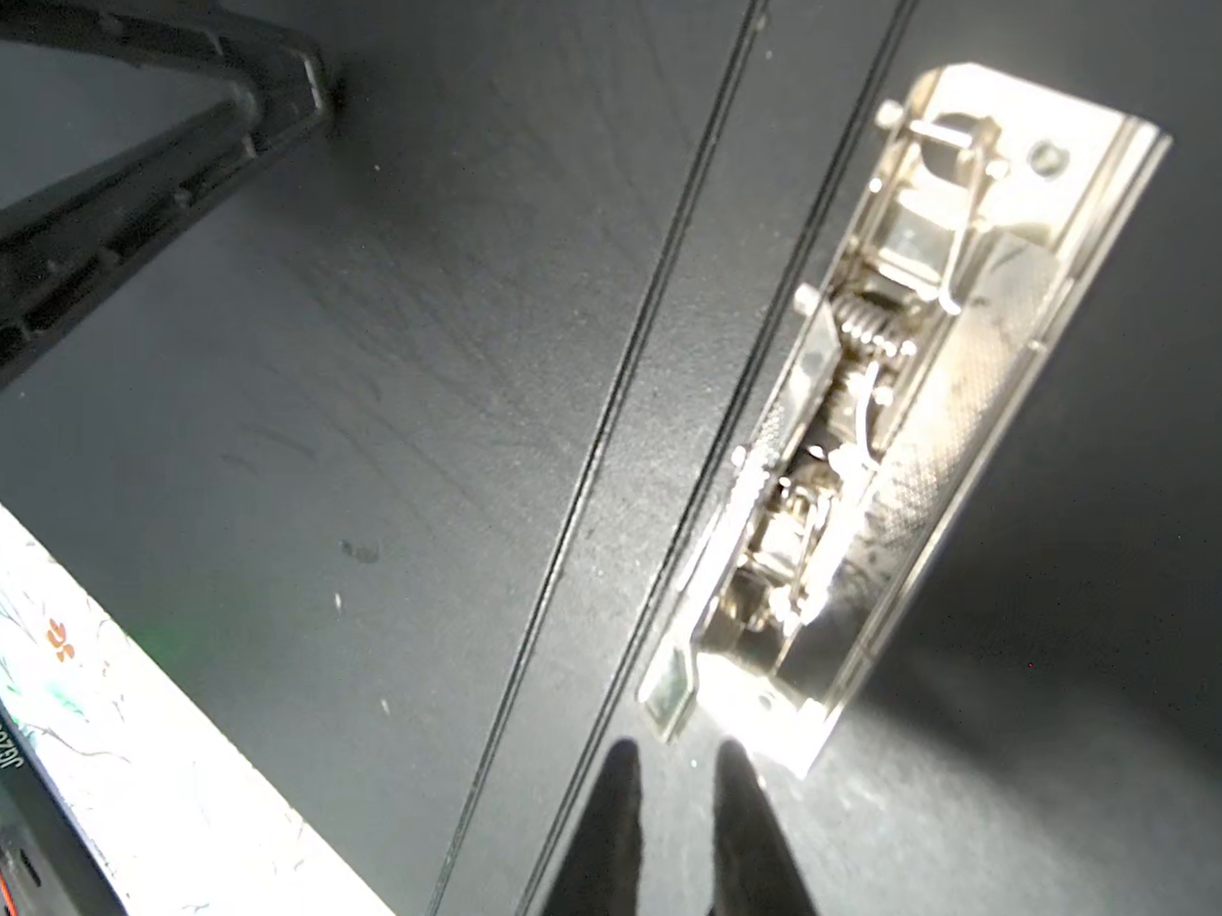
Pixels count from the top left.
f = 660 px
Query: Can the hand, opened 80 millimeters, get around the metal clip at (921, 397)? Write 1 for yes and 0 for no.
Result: 1
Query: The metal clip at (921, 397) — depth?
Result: That's 90 millimeters.
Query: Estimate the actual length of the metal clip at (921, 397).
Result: Probably 110 millimeters.
